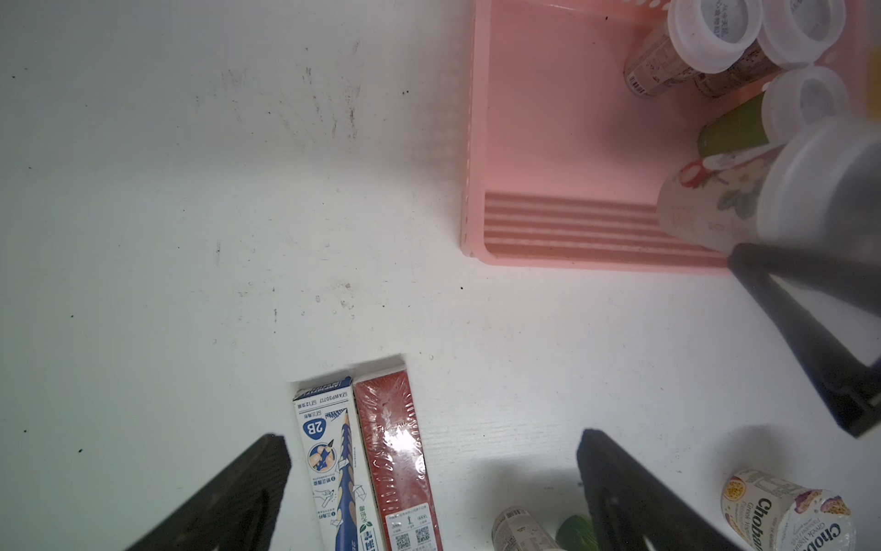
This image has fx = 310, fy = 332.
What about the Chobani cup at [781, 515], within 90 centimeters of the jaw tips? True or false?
true

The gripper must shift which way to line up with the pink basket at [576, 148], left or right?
right

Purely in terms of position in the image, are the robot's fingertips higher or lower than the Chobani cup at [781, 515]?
higher

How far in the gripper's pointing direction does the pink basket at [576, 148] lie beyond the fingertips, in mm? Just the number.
262

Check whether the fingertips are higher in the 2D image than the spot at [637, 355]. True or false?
false

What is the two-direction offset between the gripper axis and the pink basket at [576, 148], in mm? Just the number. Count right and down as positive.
[140, -52]

